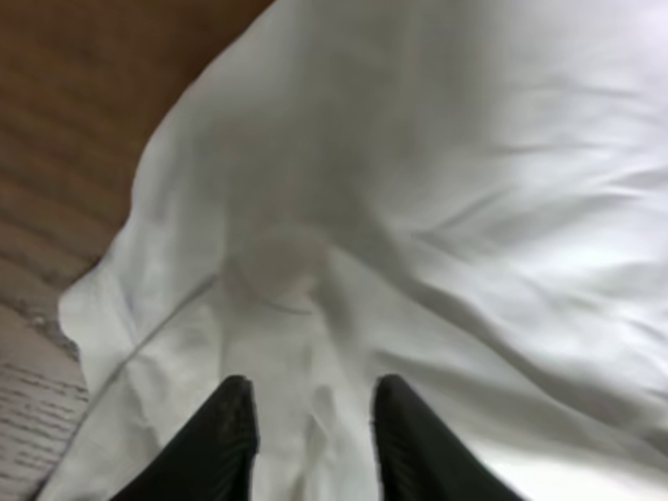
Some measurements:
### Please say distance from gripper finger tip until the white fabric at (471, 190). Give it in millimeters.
96 mm.

